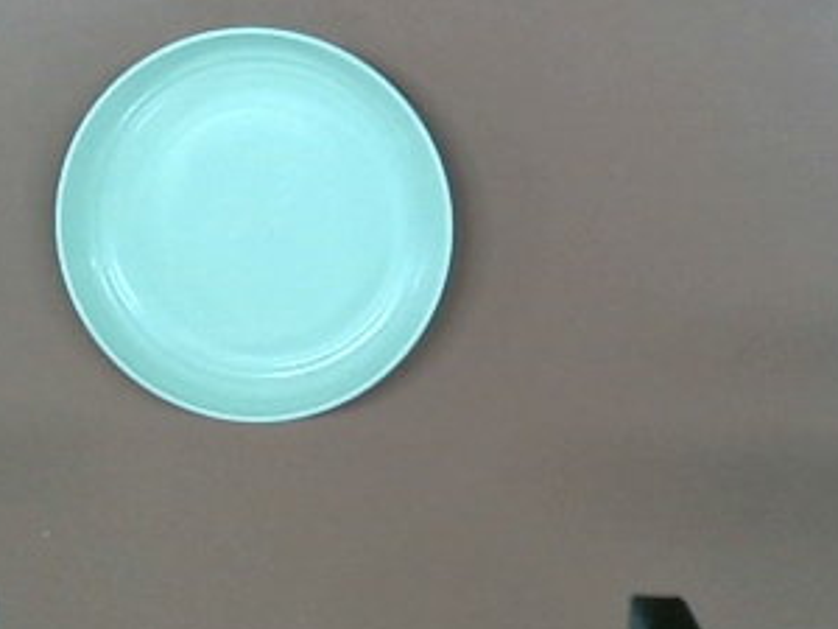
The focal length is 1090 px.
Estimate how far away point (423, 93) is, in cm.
55.1
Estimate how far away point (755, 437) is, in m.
0.569
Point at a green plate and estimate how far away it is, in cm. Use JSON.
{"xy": [252, 194], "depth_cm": 55.6}
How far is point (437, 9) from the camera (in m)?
0.545
